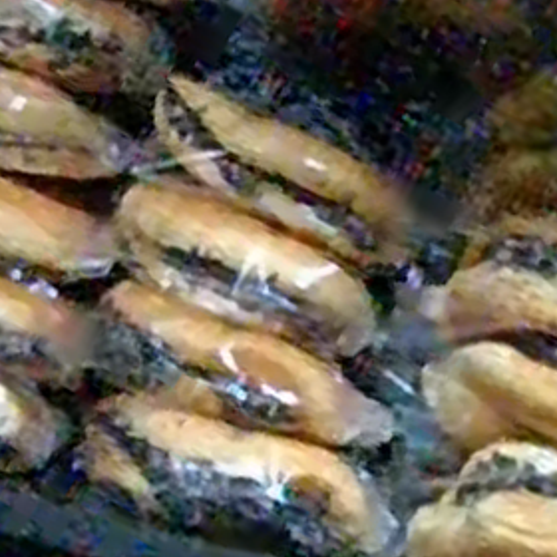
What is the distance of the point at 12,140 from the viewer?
26.75 inches

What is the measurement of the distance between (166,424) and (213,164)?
127 mm

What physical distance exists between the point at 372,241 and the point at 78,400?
0.16 m

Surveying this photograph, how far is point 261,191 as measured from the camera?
2.155 feet

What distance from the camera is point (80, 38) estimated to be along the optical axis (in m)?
0.69

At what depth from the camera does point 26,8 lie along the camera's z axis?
0.69 meters

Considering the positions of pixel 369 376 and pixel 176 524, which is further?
pixel 369 376

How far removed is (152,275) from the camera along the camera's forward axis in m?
0.67

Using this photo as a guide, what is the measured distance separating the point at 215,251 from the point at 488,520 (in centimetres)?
17.9

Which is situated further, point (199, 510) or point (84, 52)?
point (84, 52)

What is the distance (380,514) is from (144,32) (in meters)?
0.27

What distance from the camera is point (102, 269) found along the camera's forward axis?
676 millimetres

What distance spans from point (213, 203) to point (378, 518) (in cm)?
16.8

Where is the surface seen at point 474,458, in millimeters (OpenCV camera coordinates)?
(97, 88, 676)

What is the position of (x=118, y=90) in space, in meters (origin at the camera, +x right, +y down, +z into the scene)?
(-0.084, -0.098, 0.708)

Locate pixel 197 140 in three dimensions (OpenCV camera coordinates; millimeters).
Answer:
(-40, -68, 664)

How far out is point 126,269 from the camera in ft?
2.21

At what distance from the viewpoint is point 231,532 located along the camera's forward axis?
0.63m

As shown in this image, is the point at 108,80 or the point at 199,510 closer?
the point at 199,510

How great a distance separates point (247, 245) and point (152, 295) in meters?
0.05

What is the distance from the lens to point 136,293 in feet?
2.19
